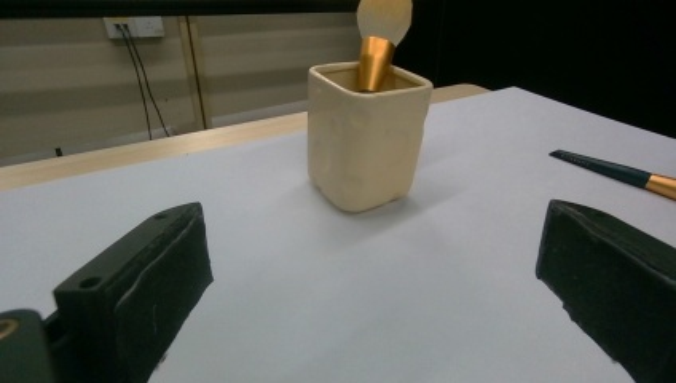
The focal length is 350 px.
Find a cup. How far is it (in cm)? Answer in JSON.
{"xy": [364, 125], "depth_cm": 25.0}
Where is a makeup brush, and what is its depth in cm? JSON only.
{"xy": [381, 35], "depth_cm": 29.1}
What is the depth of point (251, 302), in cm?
22.3
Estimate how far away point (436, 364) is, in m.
0.195
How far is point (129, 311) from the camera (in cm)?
6.0
